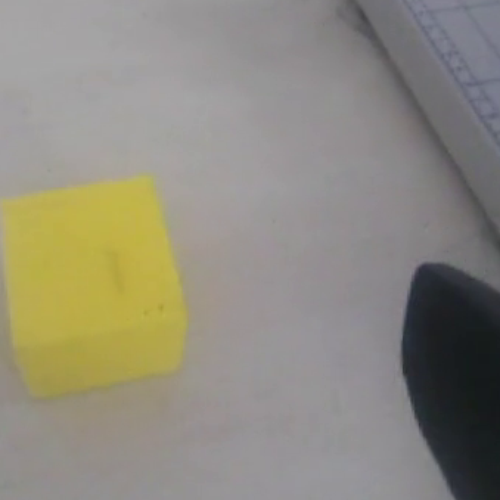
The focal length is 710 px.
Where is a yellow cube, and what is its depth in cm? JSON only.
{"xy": [98, 316], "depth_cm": 24.5}
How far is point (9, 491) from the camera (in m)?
0.266
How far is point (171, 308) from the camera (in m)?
0.247
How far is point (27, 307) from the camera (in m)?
0.246
